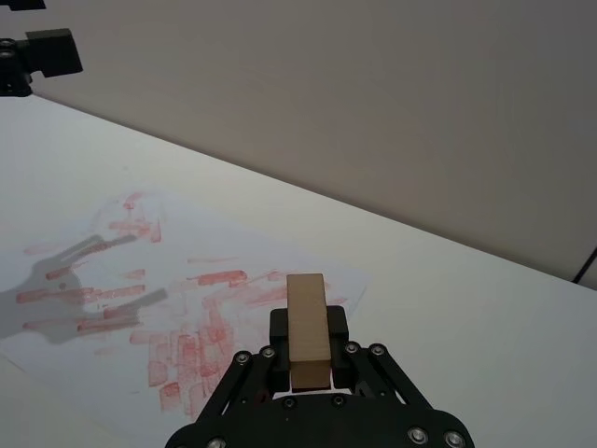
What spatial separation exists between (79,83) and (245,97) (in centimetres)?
30.9

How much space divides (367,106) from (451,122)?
0.290 feet

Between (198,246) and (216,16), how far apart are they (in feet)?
0.912

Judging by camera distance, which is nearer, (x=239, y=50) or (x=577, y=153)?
(x=577, y=153)

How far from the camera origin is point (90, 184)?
0.420m

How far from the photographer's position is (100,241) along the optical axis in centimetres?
34.5

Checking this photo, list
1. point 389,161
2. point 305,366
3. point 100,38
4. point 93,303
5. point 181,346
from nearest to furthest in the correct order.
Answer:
point 305,366
point 181,346
point 93,303
point 389,161
point 100,38

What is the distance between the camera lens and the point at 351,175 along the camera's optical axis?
44.0cm

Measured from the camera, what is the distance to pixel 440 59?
34.8 centimetres

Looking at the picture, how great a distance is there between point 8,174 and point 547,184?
584mm

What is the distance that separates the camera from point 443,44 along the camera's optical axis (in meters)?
0.342

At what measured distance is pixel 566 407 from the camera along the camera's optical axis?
25.2cm

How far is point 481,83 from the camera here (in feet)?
1.121

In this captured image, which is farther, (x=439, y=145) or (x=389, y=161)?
(x=389, y=161)

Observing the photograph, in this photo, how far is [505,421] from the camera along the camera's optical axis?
0.240 meters

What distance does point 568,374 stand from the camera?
0.896 ft

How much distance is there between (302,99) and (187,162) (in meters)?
0.173

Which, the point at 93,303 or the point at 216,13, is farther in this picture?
the point at 216,13

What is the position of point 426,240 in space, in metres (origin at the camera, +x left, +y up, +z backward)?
(-0.134, -0.017, -0.388)

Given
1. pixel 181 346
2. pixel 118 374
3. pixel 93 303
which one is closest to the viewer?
pixel 118 374

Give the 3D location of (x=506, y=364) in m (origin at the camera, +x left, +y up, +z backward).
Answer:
(-0.157, -0.107, -0.276)

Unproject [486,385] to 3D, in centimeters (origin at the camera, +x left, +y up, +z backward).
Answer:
(-13.3, -11.6, -26.0)

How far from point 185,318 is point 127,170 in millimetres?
253
